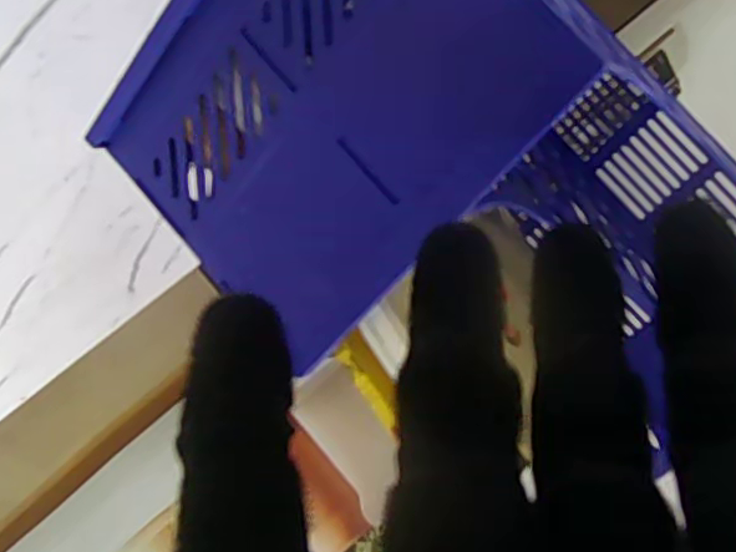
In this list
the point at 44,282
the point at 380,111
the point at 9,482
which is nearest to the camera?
the point at 380,111

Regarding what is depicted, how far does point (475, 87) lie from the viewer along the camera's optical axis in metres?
0.212

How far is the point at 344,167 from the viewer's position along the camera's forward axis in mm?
240

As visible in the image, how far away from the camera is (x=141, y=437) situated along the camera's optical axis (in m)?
0.665

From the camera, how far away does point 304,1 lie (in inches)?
9.25

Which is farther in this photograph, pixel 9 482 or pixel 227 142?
pixel 9 482

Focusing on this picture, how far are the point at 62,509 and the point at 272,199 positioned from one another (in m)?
0.523

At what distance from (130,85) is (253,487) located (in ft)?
0.681

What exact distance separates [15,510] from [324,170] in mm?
557

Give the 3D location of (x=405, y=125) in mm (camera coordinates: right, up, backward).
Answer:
(13, 50, -226)

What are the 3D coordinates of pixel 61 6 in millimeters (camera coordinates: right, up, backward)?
(-92, 83, -233)

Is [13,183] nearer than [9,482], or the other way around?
[13,183]

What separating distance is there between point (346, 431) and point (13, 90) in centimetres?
43.3

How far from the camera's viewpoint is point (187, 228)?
0.916 ft

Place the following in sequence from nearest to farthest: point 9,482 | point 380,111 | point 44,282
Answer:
1. point 380,111
2. point 44,282
3. point 9,482

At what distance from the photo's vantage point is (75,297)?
40.6 centimetres

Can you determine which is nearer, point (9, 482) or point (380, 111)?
point (380, 111)

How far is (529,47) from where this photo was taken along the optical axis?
201 millimetres

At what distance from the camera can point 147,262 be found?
1.405 ft

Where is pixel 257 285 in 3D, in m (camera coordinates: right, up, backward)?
(-0.039, -0.004, -0.268)

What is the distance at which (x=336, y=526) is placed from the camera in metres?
0.613

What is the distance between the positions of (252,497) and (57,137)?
219 mm

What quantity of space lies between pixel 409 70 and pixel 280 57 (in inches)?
1.91
